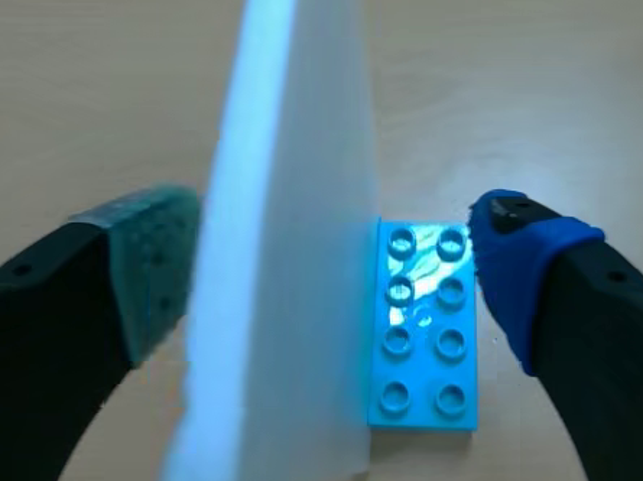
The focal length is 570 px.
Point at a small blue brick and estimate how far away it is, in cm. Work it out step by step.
Pixel: (425, 347)
Edge pixels: (421, 428), (430, 224)
Size in pixels = sqrt((430 - 421)**2 + (428 - 224)**2) = 204 px
Actual size ~ 6.4 cm
Distance from the camera = focal length * actual size / size in pixels = 570 * 6.4 / 204 = 17.9 cm
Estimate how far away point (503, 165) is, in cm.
23.5
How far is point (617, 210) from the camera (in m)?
0.222
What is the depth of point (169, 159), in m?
0.245
